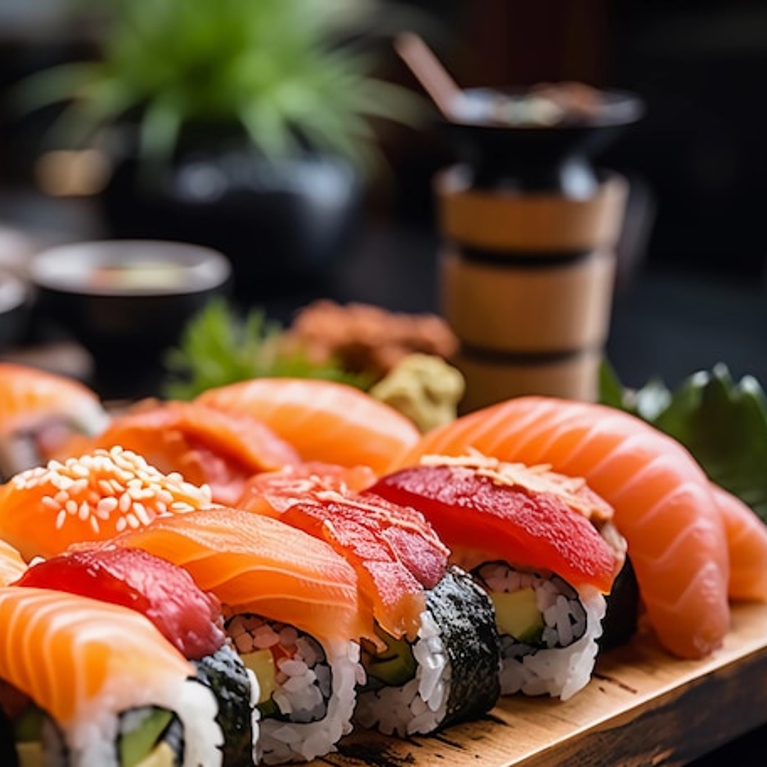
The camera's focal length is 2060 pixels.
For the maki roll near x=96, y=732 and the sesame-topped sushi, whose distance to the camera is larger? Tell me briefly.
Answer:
I'd go with the sesame-topped sushi.
